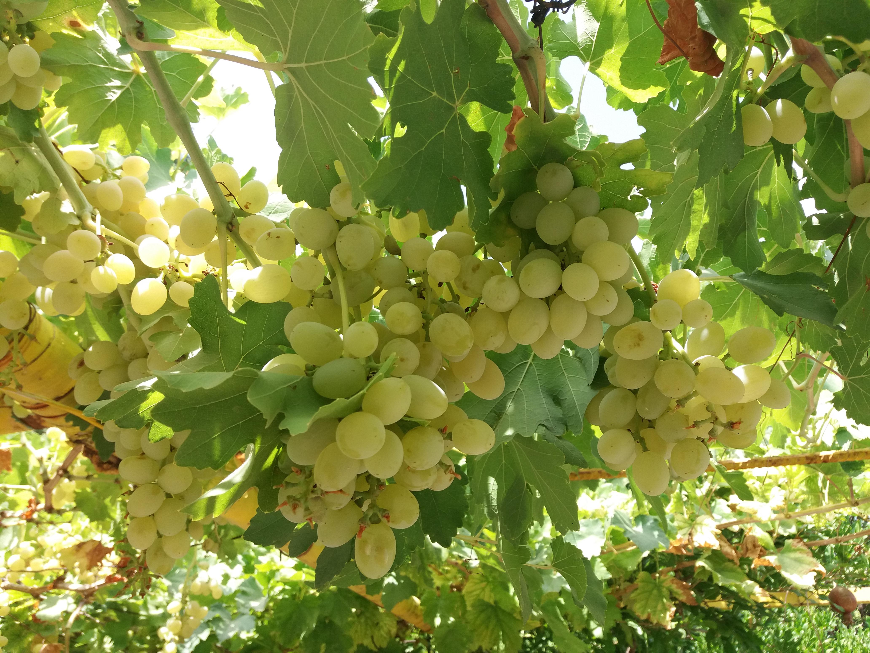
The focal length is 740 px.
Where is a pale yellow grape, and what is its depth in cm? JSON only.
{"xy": [375, 550], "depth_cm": 35.0}
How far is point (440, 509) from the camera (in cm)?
47.7
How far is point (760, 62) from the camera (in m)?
0.429
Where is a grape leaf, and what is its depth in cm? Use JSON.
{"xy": [117, 90], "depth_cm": 56.1}
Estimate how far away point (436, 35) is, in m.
0.381
